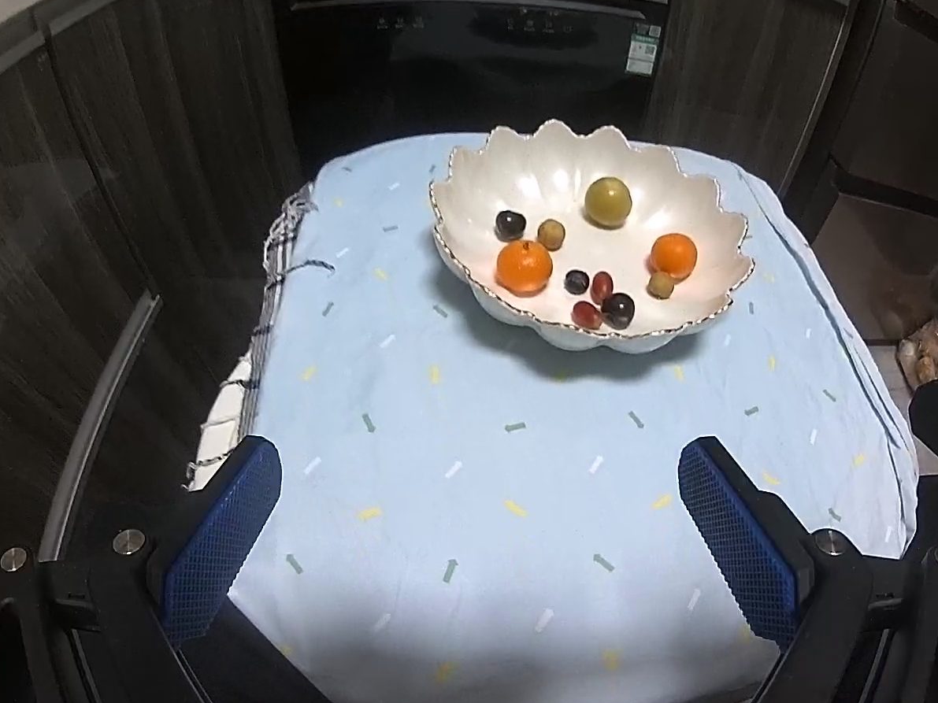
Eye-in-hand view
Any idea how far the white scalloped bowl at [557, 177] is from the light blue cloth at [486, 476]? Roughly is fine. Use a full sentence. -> The distance of the white scalloped bowl at [557, 177] from the light blue cloth at [486, 476] is about 12 inches.
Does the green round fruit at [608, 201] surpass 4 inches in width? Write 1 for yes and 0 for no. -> 0
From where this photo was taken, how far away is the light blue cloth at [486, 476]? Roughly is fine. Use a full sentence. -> Along the camera's viewing axis, the light blue cloth at [486, 476] is 12 inches out.
